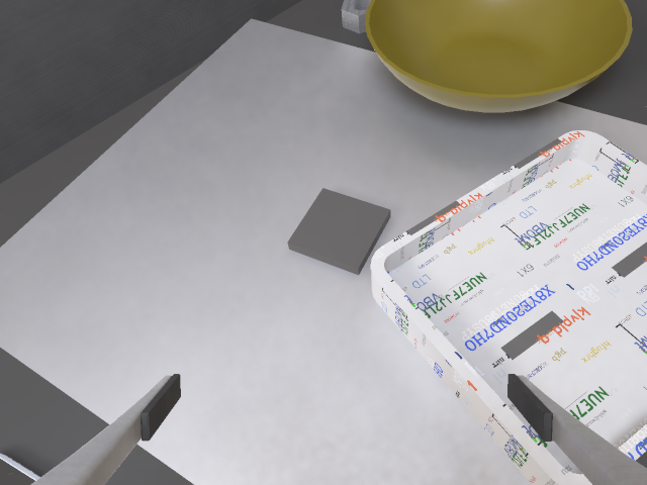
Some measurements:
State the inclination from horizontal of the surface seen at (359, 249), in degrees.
about 0 deg
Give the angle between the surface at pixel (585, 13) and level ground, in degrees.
about 53 deg
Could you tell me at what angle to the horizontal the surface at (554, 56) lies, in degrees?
about 31 deg
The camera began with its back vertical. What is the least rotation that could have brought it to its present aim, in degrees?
about 54 deg
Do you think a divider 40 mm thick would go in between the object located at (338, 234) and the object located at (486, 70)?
yes
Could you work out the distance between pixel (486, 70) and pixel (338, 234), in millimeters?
about 190 mm
